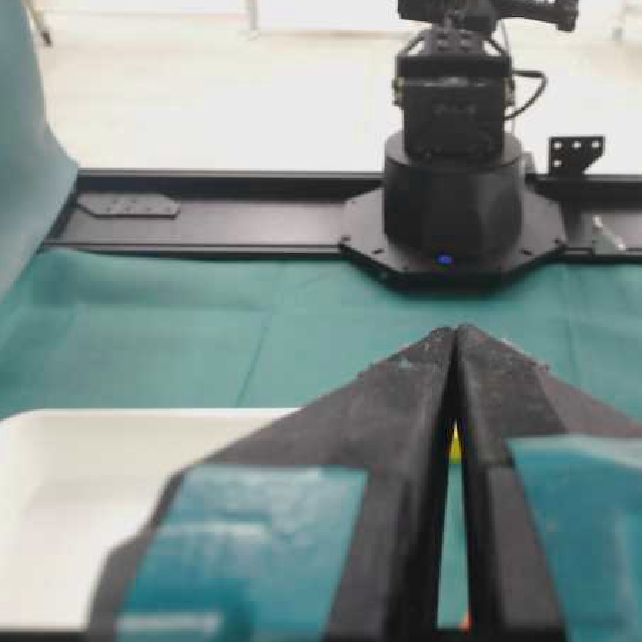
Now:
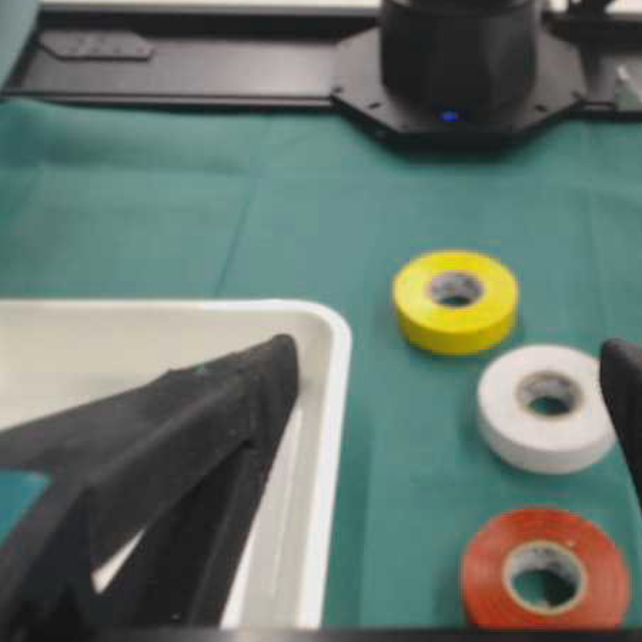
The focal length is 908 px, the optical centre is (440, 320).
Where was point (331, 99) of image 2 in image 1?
[339, 246]
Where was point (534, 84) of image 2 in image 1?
[520, 232]
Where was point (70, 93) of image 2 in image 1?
[105, 243]
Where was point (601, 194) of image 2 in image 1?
[582, 325]
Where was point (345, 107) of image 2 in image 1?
[352, 253]
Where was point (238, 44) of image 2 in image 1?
[256, 203]
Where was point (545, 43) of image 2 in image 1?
[530, 198]
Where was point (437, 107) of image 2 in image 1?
[434, 252]
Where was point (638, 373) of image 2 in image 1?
on the gripper
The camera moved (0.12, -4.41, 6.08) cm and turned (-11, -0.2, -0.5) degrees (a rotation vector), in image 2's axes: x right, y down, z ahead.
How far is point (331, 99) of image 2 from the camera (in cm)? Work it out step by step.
In image 1: (339, 246)
Lens distortion: small
With the camera's turn undone = (339, 246) rotated by (11, 0.2, 0.5) degrees = (340, 65)
Parallax in y = 65 - 99 = -34 px
Pixels from centre = 65 - 320 = -255 px
Depth = (focal length × move down - pixels from centre × move ahead) / parallax = (908 × (-4.41) - (-255) × 6.08) / (-34) = (-4004.28 - (-1550.4)) / (-34) = -2453.88 / (-34) = 72.2 cm
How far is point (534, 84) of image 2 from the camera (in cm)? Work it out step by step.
In image 1: (520, 232)
Lens distortion: small
With the camera's turn undone = (520, 232) rotated by (11, 0.2, 0.5) degrees = (528, 51)
Parallax in y = 51 - 84 = -33 px
Pixels from centre = 51 - 320 = -269 px
Depth = (focal length × move down - pixels from centre × move ahead) / parallax = (908 × (-4.41) - (-269) × 6.08) / (-33) = (-4004.28 - (-1635.52)) / (-33) = -2368.76 / (-33) = 71.8 cm
